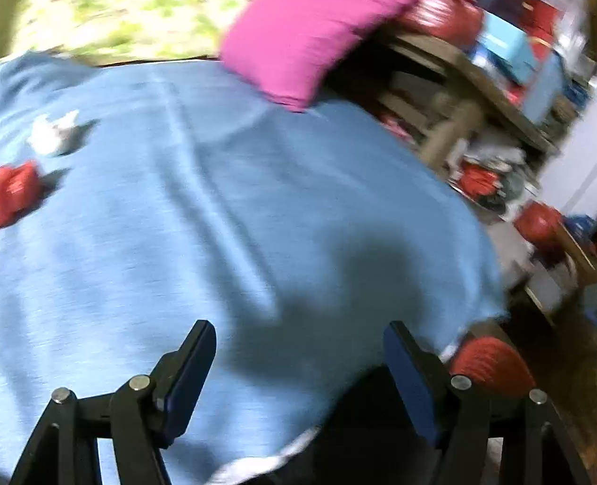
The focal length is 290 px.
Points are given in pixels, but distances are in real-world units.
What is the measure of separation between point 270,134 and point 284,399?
1.155ft

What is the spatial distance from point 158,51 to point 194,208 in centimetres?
69.5

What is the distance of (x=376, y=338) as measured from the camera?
0.241 meters

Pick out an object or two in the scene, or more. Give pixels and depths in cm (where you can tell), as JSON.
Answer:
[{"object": "white crumpled paper", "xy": [56, 134]}, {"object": "cluttered wooden shelf", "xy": [478, 83], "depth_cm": 47.0}, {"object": "blue sheet", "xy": [204, 210], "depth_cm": 26.3}, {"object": "magenta pillow", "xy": [313, 36], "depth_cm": 43.0}]

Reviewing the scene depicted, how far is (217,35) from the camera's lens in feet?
2.341

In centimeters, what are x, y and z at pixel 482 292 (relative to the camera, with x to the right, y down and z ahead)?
(27.9, 7.3, 37.0)

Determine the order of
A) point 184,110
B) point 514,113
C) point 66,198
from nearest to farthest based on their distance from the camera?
point 66,198, point 184,110, point 514,113

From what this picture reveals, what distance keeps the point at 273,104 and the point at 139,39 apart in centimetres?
52.1

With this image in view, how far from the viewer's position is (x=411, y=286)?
30.1cm

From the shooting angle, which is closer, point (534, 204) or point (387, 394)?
point (387, 394)

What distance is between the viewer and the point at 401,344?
9.5cm

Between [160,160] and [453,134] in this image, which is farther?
[453,134]

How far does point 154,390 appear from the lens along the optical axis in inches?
2.66

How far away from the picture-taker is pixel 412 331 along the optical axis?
27.4 centimetres

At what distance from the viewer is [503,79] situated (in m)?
0.581

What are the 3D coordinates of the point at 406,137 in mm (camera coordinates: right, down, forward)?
(347, -341, 846)

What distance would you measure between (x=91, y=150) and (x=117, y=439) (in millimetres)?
355

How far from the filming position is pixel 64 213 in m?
0.216
